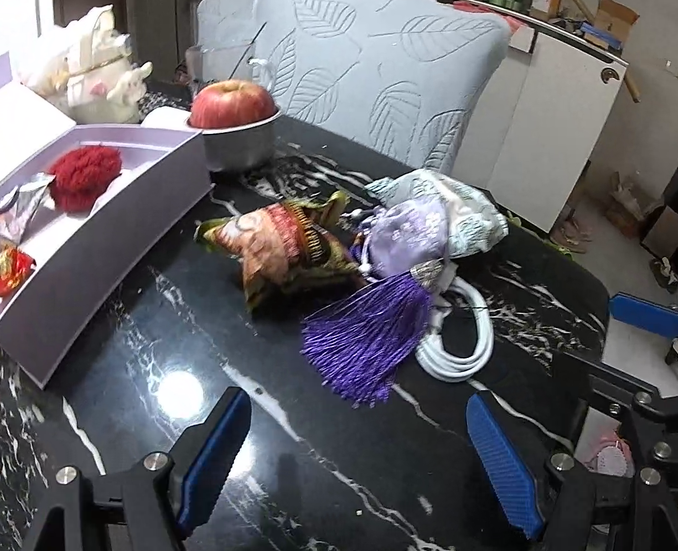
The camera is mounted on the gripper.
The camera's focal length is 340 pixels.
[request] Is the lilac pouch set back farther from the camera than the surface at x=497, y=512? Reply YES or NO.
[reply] YES
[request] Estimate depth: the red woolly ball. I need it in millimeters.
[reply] 228 mm
